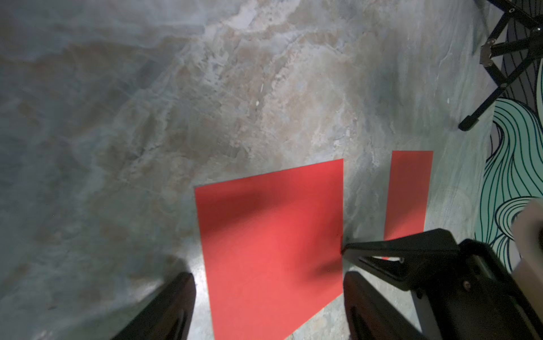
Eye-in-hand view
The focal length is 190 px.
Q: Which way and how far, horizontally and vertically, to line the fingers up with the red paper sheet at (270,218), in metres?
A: Roughly 0.001 m right and 0.006 m up.
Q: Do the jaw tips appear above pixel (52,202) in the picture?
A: No.
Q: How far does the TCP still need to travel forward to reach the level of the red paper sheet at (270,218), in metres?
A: It's 0.037 m.
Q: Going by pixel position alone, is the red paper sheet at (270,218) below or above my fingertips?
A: In the shot, the red paper sheet at (270,218) is above the fingertips.
